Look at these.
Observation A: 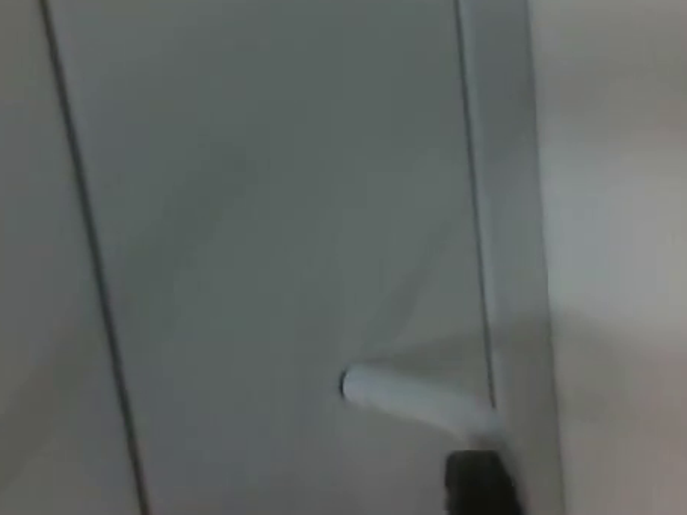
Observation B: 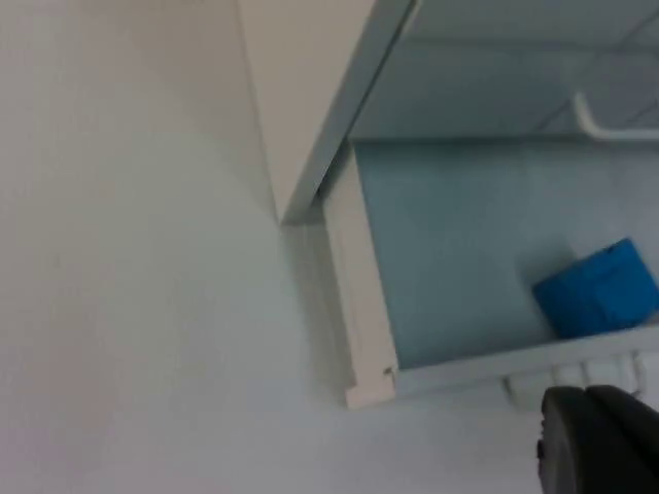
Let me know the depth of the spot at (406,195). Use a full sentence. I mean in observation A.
Relative to the camera, the spot at (406,195) sits at a depth of 15.6 centimetres.
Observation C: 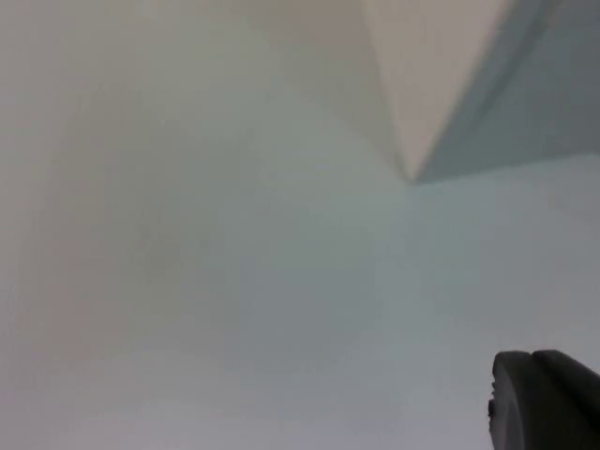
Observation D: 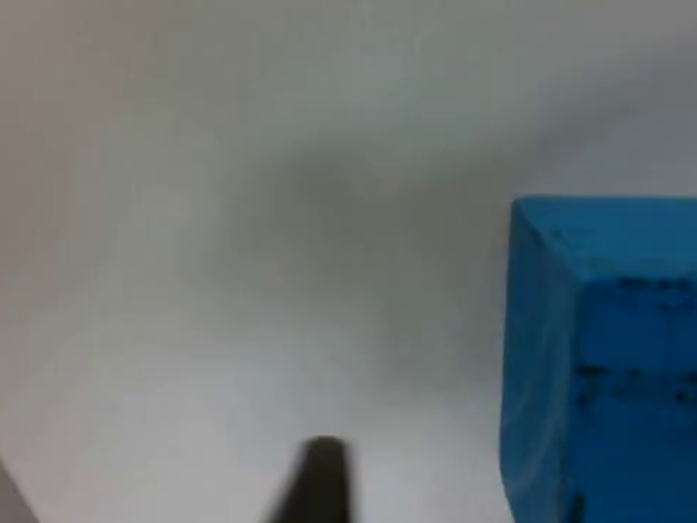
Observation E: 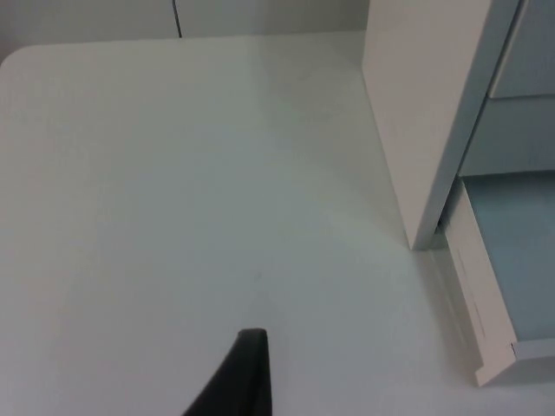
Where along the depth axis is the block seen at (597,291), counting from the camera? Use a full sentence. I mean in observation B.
From the lens, the block seen at (597,291) is about 40.5 centimetres away.
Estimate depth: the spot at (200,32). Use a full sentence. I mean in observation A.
The depth of the spot at (200,32) is 12.4 centimetres.
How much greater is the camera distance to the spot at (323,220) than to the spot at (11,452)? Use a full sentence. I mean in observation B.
Relative to the spot at (11,452), the spot at (323,220) is further back by 10.3 centimetres.
